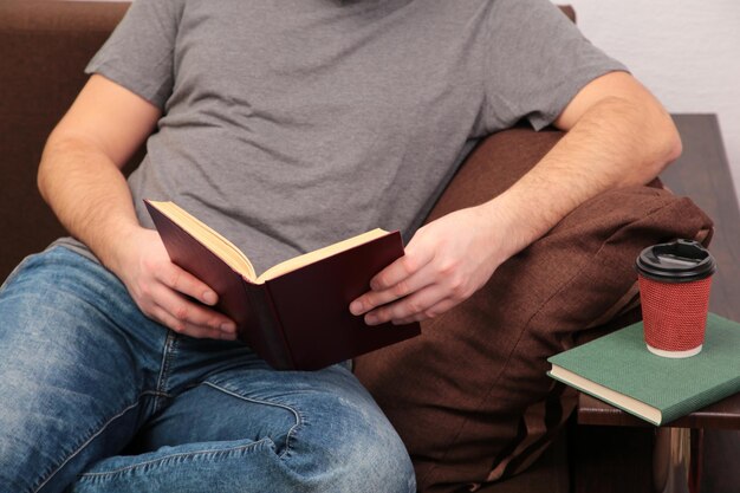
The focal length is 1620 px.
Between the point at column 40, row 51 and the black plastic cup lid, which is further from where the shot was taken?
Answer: the point at column 40, row 51
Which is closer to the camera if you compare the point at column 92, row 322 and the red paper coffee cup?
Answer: the red paper coffee cup
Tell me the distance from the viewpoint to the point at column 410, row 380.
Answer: 1.8 meters
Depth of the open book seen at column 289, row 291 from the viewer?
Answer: 1.6 meters
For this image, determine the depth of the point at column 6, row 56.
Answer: 2.3 meters
